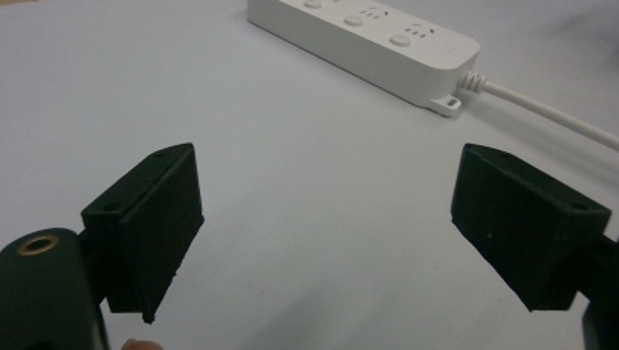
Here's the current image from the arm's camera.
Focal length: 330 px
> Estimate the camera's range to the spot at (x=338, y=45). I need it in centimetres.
approx. 25.5 cm
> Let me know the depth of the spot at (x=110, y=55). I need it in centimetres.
approx. 25.3 cm
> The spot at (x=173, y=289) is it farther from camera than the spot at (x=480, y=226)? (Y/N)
Y
